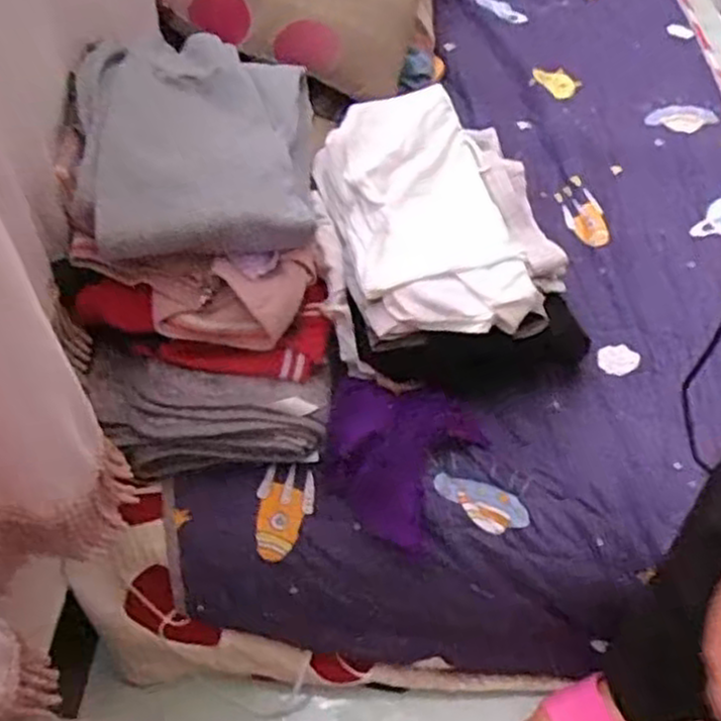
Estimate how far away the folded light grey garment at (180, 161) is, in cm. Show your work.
Edges: (81, 158), (312, 158)
True span ≈ 26.8 cm
Span in the image = 312 - 81 = 231 px
Focal length ≈ 760 px
Distance = focal length · true span / span in the image = 760 · 26.8 / 231 = 88.2 cm
